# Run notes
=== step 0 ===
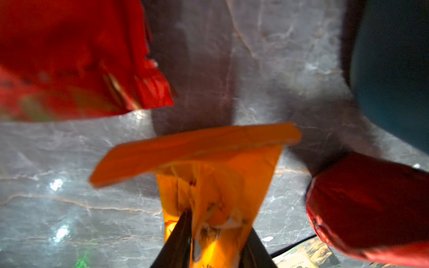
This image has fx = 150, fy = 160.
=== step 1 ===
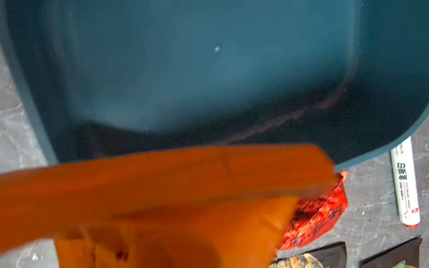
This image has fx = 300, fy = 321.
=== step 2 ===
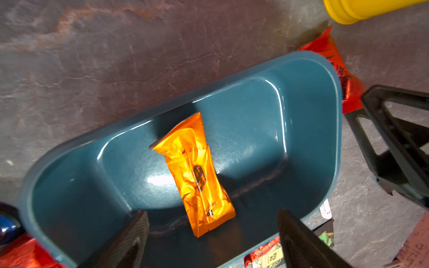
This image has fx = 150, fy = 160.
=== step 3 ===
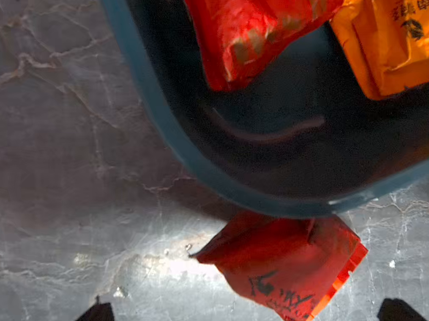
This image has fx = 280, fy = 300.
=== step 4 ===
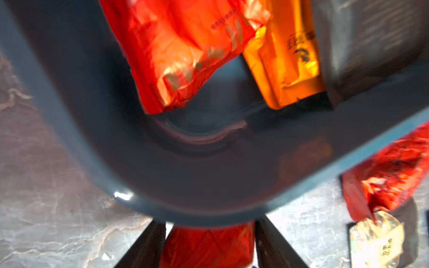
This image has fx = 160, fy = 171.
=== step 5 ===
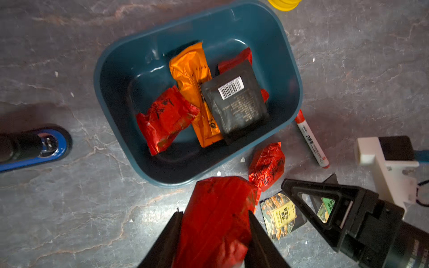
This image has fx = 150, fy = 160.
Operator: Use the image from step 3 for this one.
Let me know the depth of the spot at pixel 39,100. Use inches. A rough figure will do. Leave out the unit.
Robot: 5
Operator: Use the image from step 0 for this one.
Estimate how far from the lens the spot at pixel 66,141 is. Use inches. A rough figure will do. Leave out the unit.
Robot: 3
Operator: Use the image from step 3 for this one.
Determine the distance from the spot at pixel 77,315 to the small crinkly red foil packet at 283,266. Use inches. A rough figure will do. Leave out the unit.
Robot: 4
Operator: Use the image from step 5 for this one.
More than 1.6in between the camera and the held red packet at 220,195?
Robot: Yes.
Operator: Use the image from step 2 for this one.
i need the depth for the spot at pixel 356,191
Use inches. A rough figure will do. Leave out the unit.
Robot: 12
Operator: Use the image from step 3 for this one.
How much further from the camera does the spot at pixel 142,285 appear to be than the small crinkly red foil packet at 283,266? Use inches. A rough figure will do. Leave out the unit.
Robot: 2
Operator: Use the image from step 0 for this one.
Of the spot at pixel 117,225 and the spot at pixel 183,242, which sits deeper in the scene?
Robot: spot at pixel 117,225
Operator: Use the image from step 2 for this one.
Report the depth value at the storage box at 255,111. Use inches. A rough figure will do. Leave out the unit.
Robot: 7
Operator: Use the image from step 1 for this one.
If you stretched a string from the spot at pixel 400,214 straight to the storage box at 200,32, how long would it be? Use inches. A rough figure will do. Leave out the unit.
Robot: 11
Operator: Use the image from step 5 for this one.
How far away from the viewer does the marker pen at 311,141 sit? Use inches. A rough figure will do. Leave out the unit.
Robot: 11
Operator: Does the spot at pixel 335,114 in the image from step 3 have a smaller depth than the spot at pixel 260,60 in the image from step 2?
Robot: Yes.
